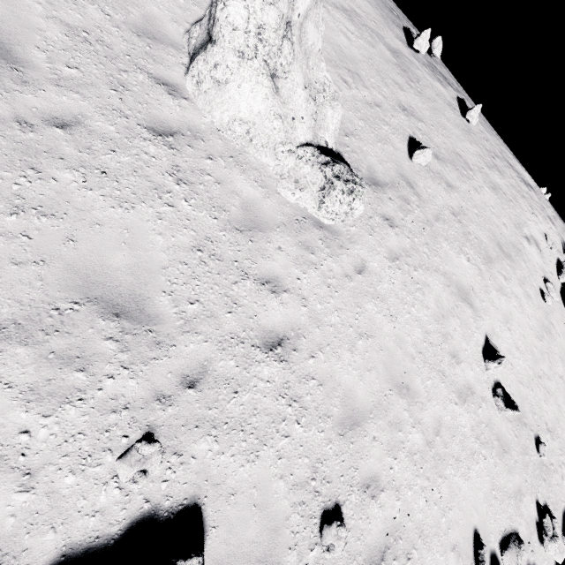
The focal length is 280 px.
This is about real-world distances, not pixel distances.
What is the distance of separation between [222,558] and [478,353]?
830cm

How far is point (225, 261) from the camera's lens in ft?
15.8

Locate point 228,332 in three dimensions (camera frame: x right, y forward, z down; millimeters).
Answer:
(-859, 4469, 789)

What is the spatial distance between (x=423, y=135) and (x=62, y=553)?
42.6 ft

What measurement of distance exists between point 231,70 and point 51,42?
108 inches

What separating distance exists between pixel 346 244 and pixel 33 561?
21.5ft

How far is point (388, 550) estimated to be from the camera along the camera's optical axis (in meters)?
5.04

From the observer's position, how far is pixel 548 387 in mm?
10523

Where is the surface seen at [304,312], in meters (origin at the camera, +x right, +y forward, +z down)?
(0.41, 5.41, 0.57)

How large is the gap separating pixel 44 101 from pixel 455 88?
17053mm

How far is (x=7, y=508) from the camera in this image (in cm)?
276

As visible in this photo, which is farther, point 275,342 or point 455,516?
point 455,516

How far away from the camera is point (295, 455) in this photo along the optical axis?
451cm

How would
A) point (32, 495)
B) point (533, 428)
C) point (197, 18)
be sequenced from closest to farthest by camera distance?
1. point (32, 495)
2. point (197, 18)
3. point (533, 428)

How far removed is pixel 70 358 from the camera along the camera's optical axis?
3328mm

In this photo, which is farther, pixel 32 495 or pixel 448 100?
pixel 448 100

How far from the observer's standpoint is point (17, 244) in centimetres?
337

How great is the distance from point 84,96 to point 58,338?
371cm

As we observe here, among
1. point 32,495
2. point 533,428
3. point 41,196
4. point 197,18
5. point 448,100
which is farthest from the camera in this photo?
point 448,100

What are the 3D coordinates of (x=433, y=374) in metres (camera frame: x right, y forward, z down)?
(3.72, 6.99, 2.28)

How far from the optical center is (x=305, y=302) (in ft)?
18.0

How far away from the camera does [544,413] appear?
9805 mm

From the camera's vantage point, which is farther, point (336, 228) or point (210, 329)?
point (336, 228)
